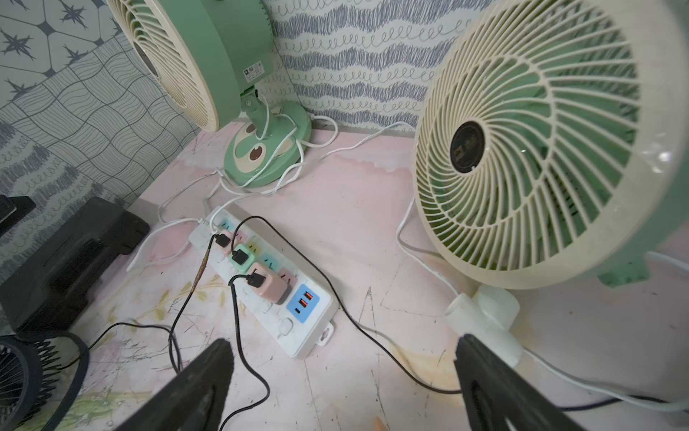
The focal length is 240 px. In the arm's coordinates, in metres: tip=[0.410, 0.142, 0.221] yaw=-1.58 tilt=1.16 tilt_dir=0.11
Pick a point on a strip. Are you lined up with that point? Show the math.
Strip: pixel (309, 336)
Going straight down, the gripper lands at: (393, 395)
Gap right in the picture ≈ -0.085 m
Gap up in the picture ≈ 0.050 m
Picture right, in the arm's axes = (cos(yaw), sin(yaw)) = (cos(-1.58), sin(-1.58)) = (-0.009, -1.000)
Picture up, in the arm's axes = (-sin(yaw), cos(yaw)) = (1.000, -0.009)
Move = gap right * picture right + gap up * picture up = -0.085 * (-0.009, -1.000) + 0.050 * (1.000, -0.009) = (0.051, 0.085) m
Goal = tip + move = (0.410, 0.142) + (0.051, 0.085) = (0.461, 0.227) m
Distance to move = sqrt(0.051^2 + 0.085^2) = 0.099 m
Lined up (within 0.02 m)? 0.099 >= 0.02, so no
